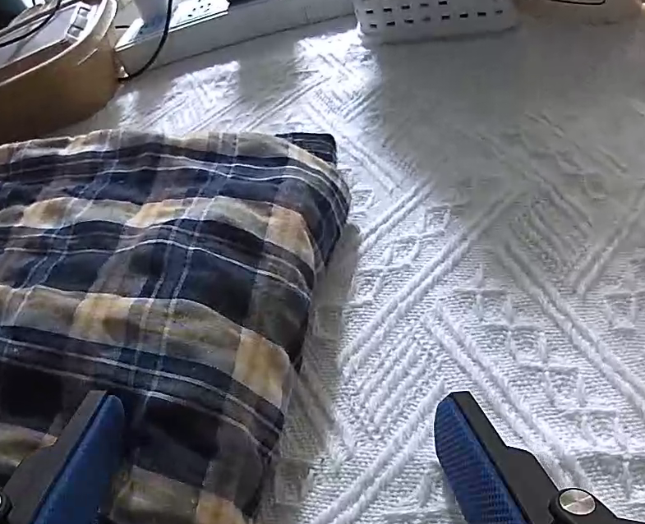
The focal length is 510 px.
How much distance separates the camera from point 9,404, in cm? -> 11.4 centimeters
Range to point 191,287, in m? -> 0.131 meters
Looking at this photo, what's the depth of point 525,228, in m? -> 0.163 meters
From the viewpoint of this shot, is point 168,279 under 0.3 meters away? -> yes
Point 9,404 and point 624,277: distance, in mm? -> 184 millimeters
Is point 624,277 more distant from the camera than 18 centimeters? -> no
